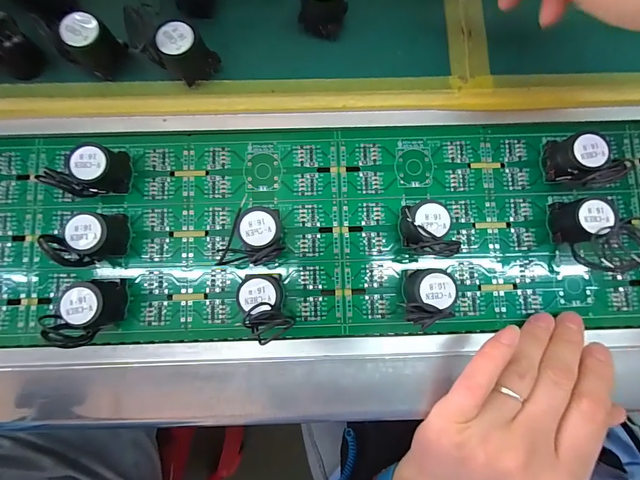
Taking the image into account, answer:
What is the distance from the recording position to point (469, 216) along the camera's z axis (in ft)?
0.720

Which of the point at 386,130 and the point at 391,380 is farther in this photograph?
the point at 386,130

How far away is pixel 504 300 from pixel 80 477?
46.0cm

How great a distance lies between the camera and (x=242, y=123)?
222mm

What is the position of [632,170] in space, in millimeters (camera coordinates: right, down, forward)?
(209, -46, 225)

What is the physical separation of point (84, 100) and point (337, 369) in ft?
0.753

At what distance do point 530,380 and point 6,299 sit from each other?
1.015 ft

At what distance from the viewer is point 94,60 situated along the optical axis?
0.655 feet

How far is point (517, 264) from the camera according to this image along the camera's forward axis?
8.51 inches

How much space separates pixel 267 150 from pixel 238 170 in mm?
24

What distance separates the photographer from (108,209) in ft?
0.723

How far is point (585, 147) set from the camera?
19.9 cm

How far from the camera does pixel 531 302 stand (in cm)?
21.3

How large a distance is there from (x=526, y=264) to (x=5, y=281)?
0.331 meters

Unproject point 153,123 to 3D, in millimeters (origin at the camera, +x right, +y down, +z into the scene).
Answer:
(-109, -77, 221)

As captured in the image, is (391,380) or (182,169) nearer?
(391,380)

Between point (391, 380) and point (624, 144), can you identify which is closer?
point (391, 380)

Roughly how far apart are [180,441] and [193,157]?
0.466 meters

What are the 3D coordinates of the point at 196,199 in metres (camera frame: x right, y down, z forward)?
(-0.080, -0.026, 0.220)

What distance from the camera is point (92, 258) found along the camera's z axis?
204mm

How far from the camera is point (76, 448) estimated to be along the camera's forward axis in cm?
37.3
